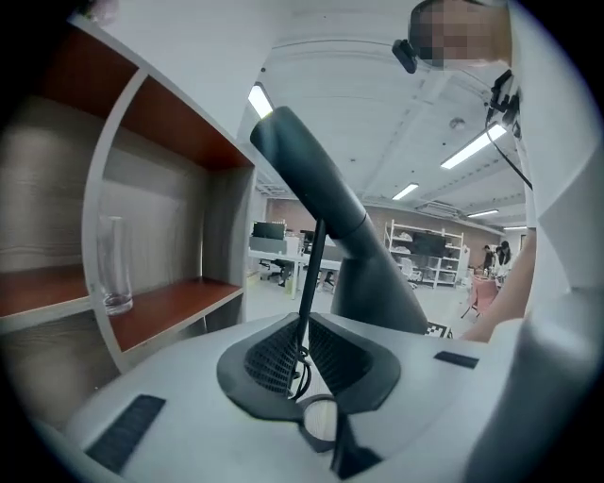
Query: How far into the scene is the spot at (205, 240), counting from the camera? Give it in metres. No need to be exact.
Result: 0.31 m
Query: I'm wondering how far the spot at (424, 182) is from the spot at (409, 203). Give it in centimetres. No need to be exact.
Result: 140 cm
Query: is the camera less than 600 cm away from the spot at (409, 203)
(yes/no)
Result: yes
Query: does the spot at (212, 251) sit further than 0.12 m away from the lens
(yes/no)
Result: yes
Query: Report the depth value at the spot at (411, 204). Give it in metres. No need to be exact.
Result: 3.94 m
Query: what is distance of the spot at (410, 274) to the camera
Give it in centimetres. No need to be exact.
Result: 362 cm
